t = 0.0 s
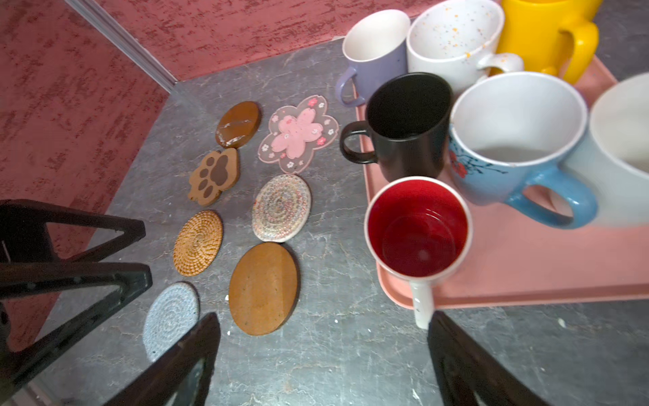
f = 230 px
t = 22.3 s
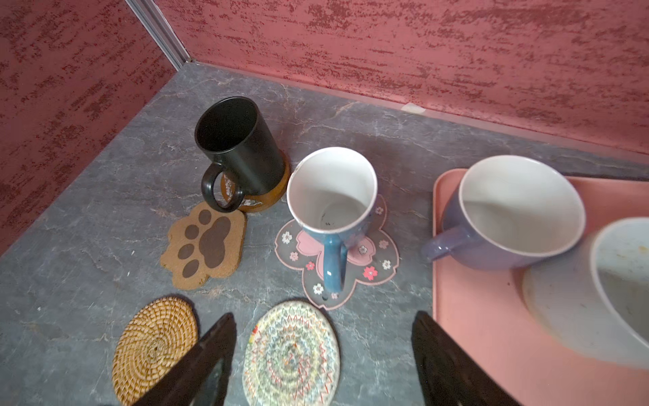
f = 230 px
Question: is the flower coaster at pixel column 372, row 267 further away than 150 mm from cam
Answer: Yes

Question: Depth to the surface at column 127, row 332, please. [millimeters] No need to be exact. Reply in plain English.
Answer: Roughly 284 mm from the viewpoint.

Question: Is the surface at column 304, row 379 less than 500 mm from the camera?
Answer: Yes

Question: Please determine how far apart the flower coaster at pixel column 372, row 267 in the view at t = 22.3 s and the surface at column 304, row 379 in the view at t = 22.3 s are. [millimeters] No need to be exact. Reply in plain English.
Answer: Looks like 127 mm.

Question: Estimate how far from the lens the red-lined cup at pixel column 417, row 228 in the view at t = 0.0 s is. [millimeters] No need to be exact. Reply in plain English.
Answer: It's roughly 258 mm from the lens.

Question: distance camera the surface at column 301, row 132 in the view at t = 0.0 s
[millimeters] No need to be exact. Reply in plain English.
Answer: Somewhere near 403 mm.

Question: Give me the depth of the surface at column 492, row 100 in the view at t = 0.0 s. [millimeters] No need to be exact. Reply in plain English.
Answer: The camera is 201 mm from the surface at column 492, row 100 in the view at t = 0.0 s.

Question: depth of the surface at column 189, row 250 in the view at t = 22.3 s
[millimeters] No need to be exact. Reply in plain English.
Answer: The camera is 317 mm from the surface at column 189, row 250 in the view at t = 22.3 s.

